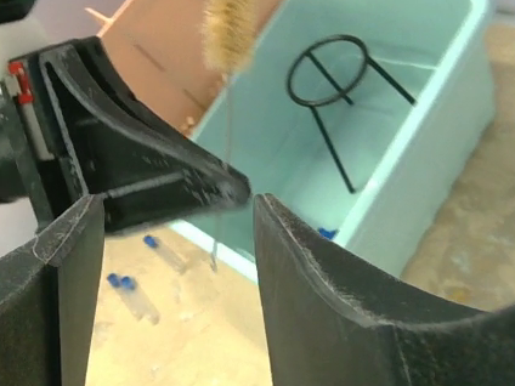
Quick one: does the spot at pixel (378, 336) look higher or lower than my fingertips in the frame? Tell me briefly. The spot at pixel (378, 336) is lower in the frame.
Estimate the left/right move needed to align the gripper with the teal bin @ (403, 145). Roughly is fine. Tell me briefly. 16cm to the right, roughly.
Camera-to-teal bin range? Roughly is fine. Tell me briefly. I'd estimate 38cm.
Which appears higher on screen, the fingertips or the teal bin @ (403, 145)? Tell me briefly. The teal bin @ (403, 145) is higher in the 2D image.
